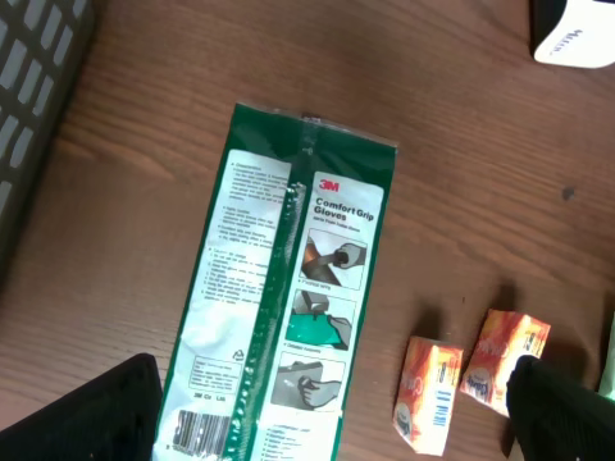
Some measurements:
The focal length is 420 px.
From the camera's view, is my hand to the right of the green package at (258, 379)?

Yes

Looking through the camera, how would the green package at (258, 379) have to move, left/right, up/down and forward/back, to end up at the white scanner at (588, 31)? I need it in mm.

275 to the right, 281 up, 46 forward

